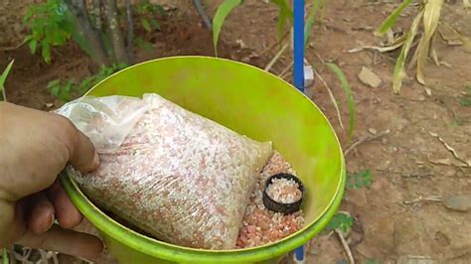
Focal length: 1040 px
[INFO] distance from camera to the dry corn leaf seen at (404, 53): 189.1 centimeters
